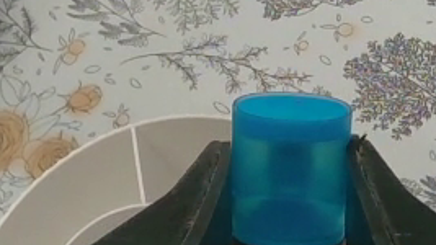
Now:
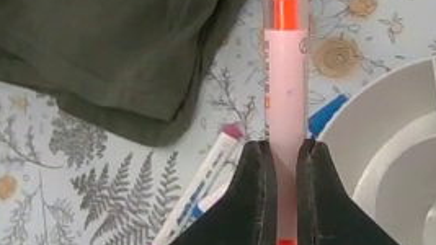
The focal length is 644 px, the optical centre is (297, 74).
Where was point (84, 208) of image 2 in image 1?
out of view
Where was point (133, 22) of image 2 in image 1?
out of view
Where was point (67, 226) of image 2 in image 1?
out of view
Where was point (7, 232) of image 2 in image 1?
out of view
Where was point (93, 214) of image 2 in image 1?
out of view
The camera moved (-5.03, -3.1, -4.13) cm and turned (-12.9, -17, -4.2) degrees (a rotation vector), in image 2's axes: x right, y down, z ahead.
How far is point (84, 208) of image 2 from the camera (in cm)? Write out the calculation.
In image 1: out of view, so can't triangulate
Depth by eye ~ 45.3 cm
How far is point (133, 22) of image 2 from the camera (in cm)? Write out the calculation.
In image 1: out of view, so can't triangulate
Depth by eye ~ 45.8 cm
